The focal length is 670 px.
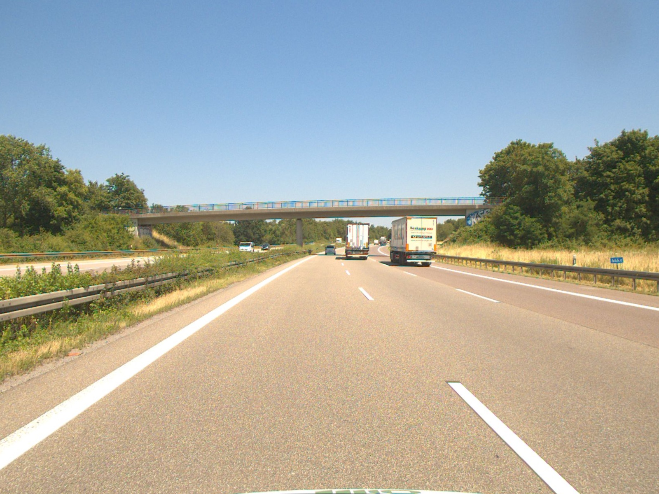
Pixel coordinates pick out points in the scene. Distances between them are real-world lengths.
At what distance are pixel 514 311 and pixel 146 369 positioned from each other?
422 inches

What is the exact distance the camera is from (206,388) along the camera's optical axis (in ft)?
23.3

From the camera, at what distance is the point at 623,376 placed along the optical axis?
26.5 feet

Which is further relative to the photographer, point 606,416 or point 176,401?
point 176,401

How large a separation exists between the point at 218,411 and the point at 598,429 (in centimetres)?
334

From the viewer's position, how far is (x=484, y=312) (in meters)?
15.9

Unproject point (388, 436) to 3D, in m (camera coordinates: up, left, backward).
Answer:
(-1.48, -0.48, -5.44)

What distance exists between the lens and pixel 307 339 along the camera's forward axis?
10832mm

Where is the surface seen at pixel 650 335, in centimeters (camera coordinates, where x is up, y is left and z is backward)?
(-153, -583, -1206)

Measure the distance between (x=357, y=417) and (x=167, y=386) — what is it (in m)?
2.32

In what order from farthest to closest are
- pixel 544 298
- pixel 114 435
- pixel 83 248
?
pixel 83 248 → pixel 544 298 → pixel 114 435

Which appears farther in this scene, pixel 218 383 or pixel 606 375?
pixel 606 375

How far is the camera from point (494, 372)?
8.17 metres

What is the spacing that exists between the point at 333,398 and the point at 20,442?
9.48ft

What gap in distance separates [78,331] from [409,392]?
21.1ft

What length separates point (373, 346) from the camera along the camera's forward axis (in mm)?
10191

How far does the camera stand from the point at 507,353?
31.8 feet

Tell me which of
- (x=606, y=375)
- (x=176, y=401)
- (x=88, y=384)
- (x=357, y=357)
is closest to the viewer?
(x=176, y=401)

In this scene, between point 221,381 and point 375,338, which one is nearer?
point 221,381

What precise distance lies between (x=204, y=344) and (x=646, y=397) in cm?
620

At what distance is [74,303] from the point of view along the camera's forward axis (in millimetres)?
12708

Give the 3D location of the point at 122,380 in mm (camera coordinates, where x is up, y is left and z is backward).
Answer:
(-1435, 2319, -7489)

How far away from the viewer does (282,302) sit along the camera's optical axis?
1775 centimetres
